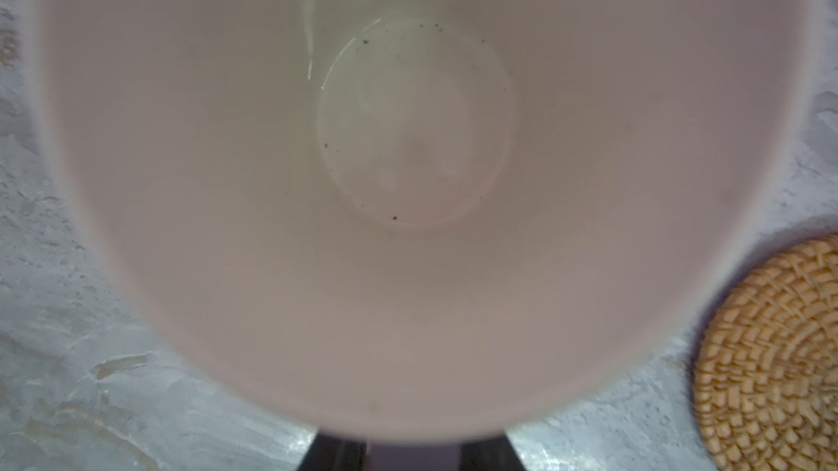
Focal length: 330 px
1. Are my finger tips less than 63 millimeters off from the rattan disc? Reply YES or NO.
NO
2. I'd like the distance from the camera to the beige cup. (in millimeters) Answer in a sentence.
The depth is 121 millimeters.
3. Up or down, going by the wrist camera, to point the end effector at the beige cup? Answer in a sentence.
Go up to aim at the beige cup.
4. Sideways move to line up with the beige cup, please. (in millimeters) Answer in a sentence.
My estimate is 2 millimeters to the right.
